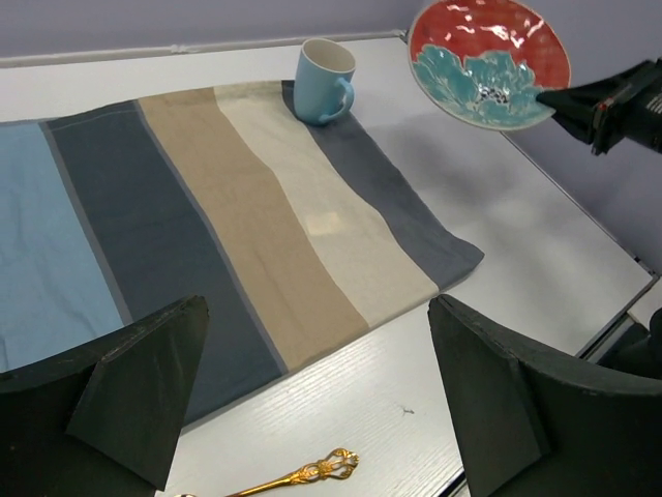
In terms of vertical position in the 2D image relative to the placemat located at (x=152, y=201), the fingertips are further down.
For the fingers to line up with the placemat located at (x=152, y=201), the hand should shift 19.7 cm left.
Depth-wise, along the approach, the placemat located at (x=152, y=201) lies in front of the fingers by 24.9 cm.
